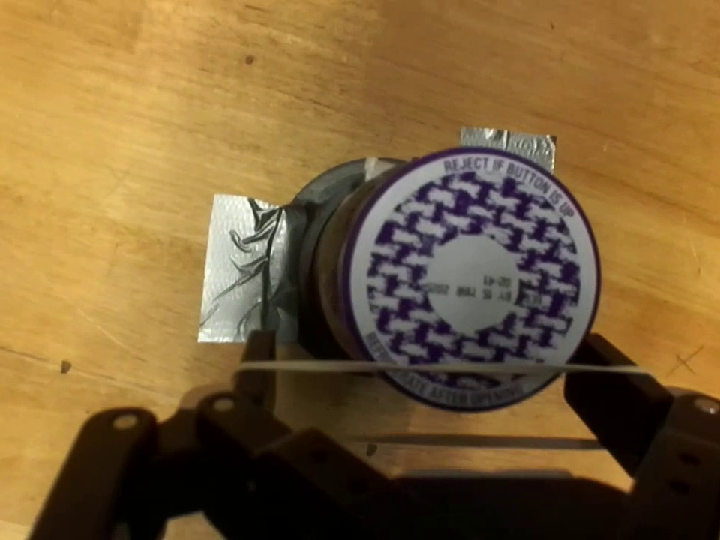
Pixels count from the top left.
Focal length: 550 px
Could you tell me whether the round purple-and-white patterned lid seen at (472, 268) would fit into a gap 2.9 cm wide? Yes or no?
Answer: No.
Estimate depth: the round purple-and-white patterned lid seen at (472, 268). A rough figure will do.
Answer: 13 cm.
